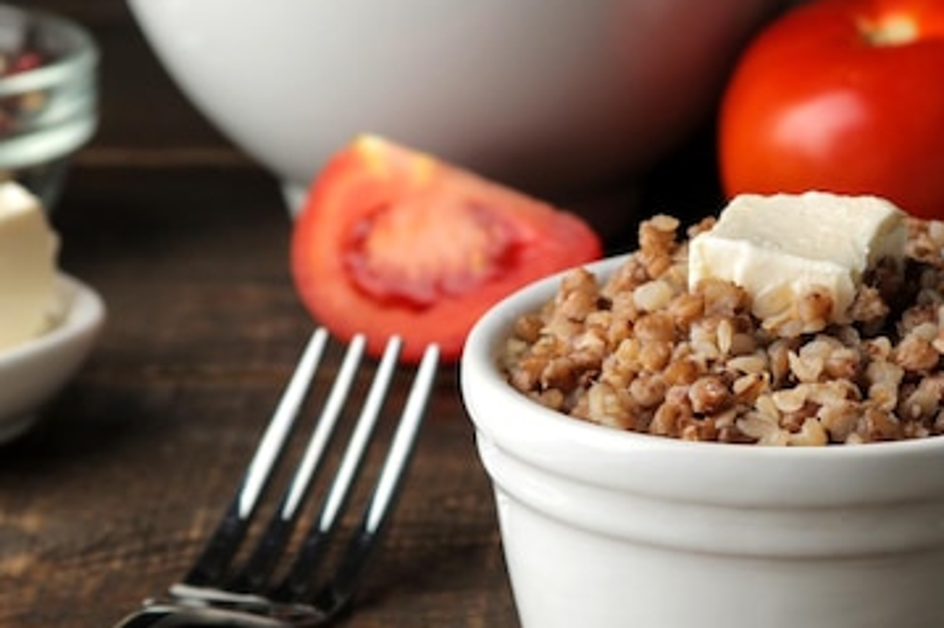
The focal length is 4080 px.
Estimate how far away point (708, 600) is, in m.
0.614
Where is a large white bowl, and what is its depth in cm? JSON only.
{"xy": [458, 14], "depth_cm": 82.3}
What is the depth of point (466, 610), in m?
0.695
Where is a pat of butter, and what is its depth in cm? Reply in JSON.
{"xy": [798, 248], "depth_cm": 62.7}
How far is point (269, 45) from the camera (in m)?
0.834
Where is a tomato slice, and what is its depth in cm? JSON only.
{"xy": [422, 245], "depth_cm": 80.6}
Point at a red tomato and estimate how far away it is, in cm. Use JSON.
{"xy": [921, 103], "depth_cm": 79.7}
